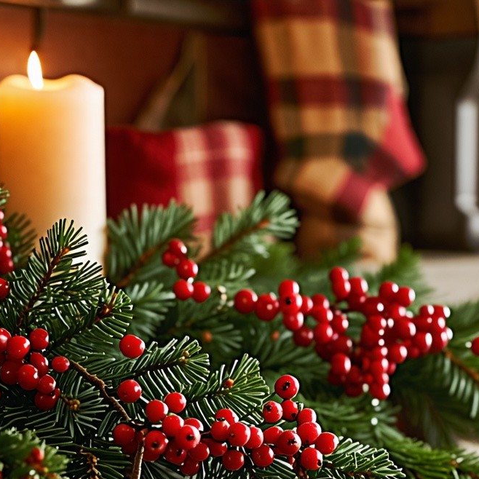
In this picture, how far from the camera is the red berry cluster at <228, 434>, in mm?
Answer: around 814 millimetres
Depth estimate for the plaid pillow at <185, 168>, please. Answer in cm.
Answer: around 123.1 centimetres
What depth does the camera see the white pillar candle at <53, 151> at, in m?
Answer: around 0.977 metres
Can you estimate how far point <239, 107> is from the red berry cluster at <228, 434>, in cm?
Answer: around 68.4 centimetres
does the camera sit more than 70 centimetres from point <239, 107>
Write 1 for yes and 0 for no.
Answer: 1
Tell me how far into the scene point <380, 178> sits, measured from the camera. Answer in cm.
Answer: around 139.5 centimetres
